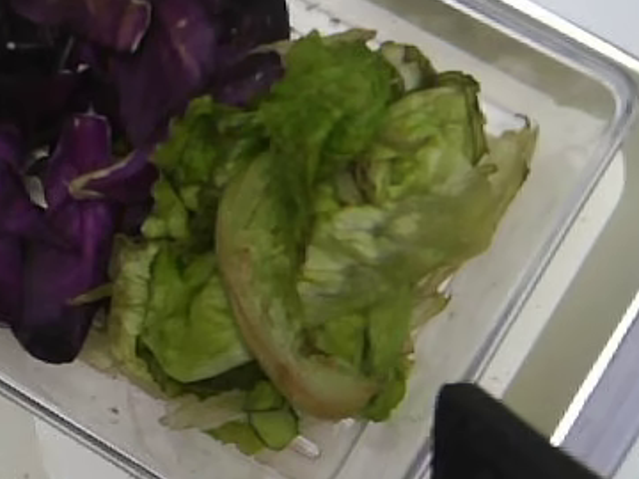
Q: In the left-right direction, how far is the lettuce at <332, 220> from the fingers in cm?
A: 3.4cm right
Q: By how much should the gripper move forward to bring its tips level with the lettuce at <332, 220> in cm?
A: 9.5cm
